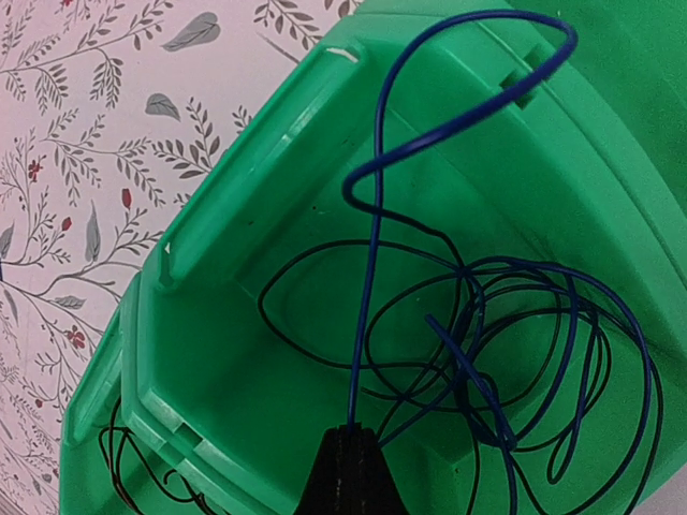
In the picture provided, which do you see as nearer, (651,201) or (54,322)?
(651,201)

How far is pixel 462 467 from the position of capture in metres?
0.15

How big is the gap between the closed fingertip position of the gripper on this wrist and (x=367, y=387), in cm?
5.7

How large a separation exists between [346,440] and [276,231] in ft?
0.28

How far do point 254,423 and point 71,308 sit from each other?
158mm

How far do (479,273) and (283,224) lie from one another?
0.08 metres

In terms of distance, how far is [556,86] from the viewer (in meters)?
0.06

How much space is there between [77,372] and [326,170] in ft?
0.65

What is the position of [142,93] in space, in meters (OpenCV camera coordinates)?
(-0.100, -0.080, 0.150)

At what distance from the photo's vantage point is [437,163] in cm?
13.7

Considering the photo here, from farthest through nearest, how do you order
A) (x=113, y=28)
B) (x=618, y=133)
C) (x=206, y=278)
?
(x=113, y=28) → (x=206, y=278) → (x=618, y=133)

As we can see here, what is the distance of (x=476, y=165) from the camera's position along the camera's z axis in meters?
0.11

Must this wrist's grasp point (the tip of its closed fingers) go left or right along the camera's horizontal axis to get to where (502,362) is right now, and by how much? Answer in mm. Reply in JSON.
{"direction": "right", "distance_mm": 67}

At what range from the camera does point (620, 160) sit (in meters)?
0.06

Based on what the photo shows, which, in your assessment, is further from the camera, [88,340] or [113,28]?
[88,340]

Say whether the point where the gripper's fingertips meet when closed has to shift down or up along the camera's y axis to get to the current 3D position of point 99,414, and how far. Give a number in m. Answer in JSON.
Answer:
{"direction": "down", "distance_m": 0.022}

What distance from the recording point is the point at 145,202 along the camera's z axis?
0.517 feet

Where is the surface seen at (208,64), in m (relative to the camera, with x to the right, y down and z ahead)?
(-0.062, -0.087, 0.144)

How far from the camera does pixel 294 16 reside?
13.7cm

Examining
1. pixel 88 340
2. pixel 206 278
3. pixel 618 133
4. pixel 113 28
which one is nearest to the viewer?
pixel 618 133

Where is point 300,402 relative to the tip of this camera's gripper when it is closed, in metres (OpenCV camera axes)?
(-0.016, -0.003, 0.023)

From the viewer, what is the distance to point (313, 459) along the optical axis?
0.318ft

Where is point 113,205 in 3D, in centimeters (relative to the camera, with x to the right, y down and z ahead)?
(-11.8, -2.5, 16.0)

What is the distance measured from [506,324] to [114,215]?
192 mm

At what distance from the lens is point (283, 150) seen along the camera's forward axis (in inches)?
4.06

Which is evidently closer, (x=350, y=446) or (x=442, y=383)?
(x=350, y=446)

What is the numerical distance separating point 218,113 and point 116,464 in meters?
0.18
